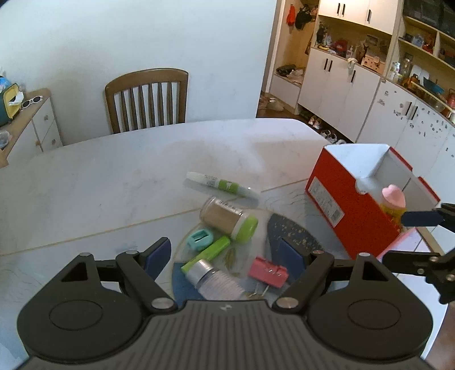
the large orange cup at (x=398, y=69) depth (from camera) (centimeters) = Not visible
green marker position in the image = (x=206, y=253)
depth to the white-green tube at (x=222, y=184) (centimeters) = 39.0
